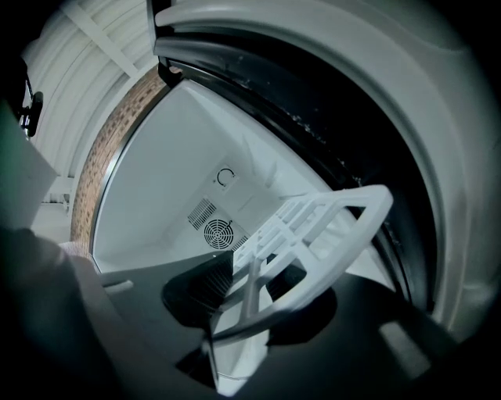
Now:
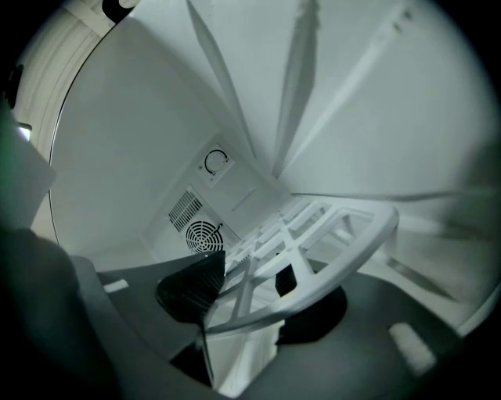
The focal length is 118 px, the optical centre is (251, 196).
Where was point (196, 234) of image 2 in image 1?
[212, 229]
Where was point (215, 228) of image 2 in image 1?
[227, 224]
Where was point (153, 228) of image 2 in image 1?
[173, 230]
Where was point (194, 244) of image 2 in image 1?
[211, 237]
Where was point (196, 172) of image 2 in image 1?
[211, 184]
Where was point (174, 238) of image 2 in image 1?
[192, 236]
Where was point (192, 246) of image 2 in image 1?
[209, 239]
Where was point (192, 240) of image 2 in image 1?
[210, 234]
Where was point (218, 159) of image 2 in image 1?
[227, 175]
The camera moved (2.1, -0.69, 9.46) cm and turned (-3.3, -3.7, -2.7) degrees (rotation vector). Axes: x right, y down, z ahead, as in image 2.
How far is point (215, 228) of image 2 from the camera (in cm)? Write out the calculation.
Same point in image 1: (227, 224)
Lens distortion: small
With the camera's turn undone = (227, 224) rotated by (3.3, 3.7, 2.7) degrees = (234, 216)
Disparity in x = 234 − 215 = 19 px
Pixels from centre = 234 − 251 = -17 px
Depth = (focal length × move right − pixels from centre × move ahead) ÷ disparity = (118 × 2.1 − (-17) × 9.46) ÷ 19 = (247.8 − (-160.82)) ÷ 19 = 408.62 ÷ 19 = 21.5 cm
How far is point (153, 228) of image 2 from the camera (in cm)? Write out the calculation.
Same point in image 1: (173, 230)
Lens distortion: too large to triangulate
Depth ≈ 23.9 cm
